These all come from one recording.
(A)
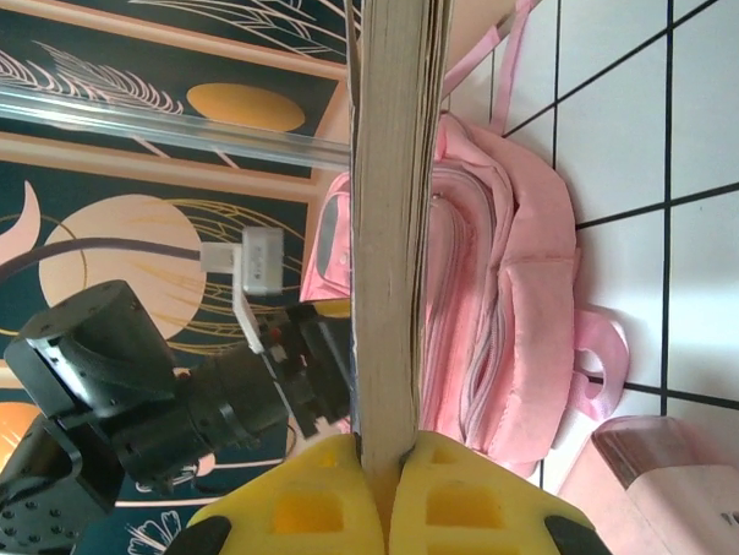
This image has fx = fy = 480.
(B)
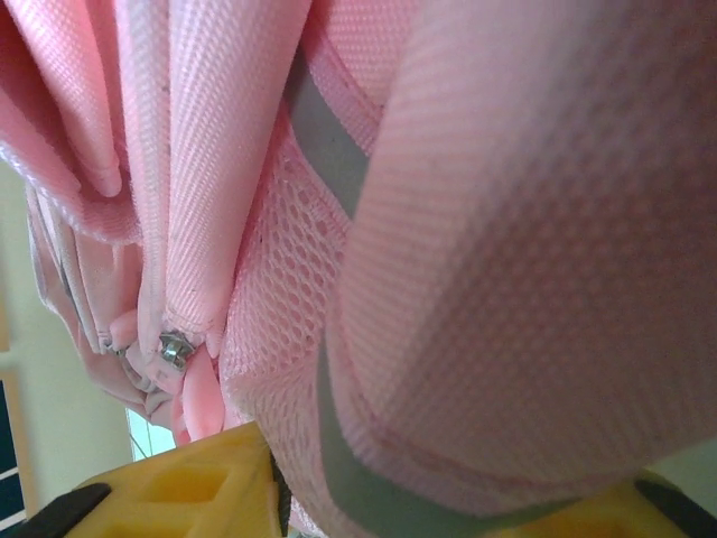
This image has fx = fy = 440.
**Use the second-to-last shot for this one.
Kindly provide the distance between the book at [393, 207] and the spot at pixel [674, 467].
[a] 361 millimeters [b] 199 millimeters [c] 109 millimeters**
[b] 199 millimeters

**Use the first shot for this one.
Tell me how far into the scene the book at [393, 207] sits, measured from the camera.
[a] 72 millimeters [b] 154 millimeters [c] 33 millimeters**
[a] 72 millimeters

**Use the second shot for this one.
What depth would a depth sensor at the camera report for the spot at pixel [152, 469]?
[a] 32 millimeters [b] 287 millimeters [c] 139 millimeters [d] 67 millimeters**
[d] 67 millimeters

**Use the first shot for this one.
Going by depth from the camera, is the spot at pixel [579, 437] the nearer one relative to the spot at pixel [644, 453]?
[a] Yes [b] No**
[b] No

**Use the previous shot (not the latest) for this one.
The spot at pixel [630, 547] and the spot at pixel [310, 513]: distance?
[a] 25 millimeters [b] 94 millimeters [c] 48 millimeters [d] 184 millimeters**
[d] 184 millimeters

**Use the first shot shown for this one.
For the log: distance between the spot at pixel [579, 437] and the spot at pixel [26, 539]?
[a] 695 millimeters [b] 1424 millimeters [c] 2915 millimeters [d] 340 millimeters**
[d] 340 millimeters

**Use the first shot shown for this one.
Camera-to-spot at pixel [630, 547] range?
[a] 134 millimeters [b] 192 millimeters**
[b] 192 millimeters

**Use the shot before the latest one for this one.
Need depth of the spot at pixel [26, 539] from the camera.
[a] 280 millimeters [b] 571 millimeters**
[a] 280 millimeters

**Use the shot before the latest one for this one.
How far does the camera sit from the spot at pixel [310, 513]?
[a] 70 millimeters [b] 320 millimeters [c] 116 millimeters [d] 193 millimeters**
[a] 70 millimeters

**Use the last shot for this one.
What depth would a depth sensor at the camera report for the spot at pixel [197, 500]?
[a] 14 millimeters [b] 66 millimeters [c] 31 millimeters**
[b] 66 millimeters

